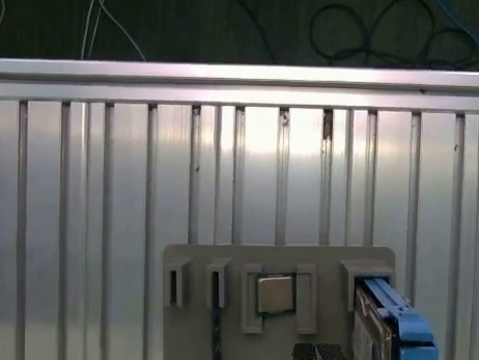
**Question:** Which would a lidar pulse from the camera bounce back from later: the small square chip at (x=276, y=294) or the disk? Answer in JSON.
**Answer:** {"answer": "the small square chip"}

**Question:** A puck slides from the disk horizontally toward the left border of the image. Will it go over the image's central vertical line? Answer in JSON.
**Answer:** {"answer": "yes"}

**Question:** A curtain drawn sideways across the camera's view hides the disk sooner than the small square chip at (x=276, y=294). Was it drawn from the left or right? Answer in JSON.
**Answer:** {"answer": "right"}

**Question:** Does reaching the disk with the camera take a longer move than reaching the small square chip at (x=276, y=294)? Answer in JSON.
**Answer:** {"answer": "no"}

